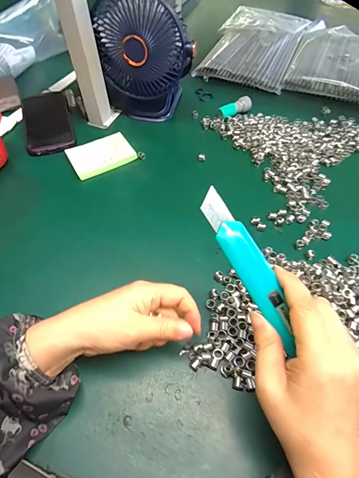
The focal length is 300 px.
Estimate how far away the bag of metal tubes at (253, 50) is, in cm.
69.1
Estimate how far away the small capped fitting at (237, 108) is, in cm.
53.8
